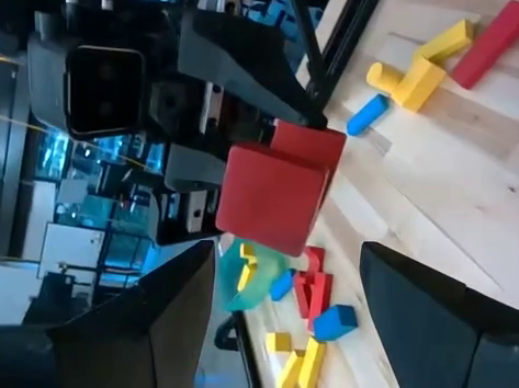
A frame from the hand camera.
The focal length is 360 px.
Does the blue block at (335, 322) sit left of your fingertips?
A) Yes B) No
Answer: B
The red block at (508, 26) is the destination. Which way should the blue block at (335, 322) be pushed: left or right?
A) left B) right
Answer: B
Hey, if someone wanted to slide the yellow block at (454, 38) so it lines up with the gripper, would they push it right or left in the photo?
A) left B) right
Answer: A
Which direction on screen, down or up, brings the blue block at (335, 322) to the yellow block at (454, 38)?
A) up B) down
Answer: A
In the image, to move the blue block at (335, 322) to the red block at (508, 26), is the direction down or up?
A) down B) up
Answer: B
